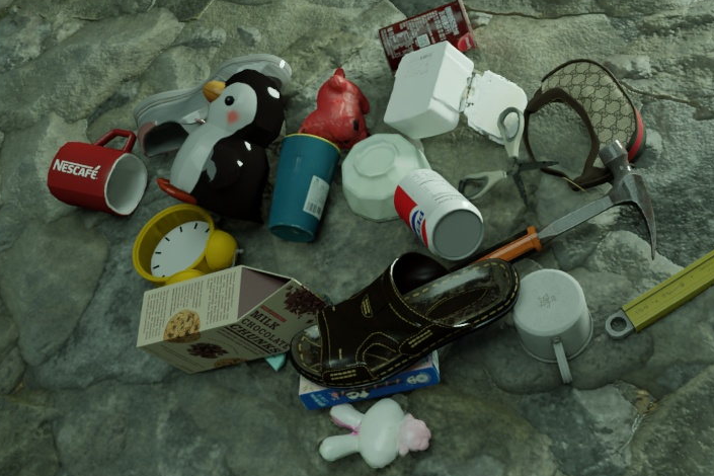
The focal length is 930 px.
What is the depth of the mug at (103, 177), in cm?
125.9
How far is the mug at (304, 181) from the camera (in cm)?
117.0
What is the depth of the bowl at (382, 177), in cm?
116.2
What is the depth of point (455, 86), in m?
1.132
